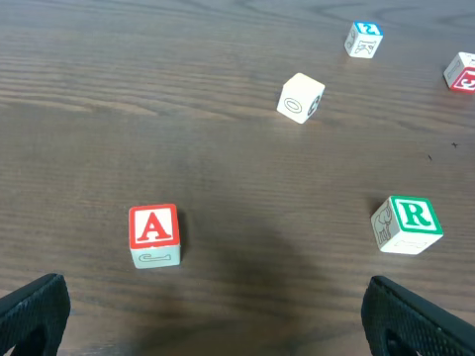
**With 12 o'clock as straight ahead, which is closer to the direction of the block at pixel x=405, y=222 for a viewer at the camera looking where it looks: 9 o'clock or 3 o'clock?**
3 o'clock

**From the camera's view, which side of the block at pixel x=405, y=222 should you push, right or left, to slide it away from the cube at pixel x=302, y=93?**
left

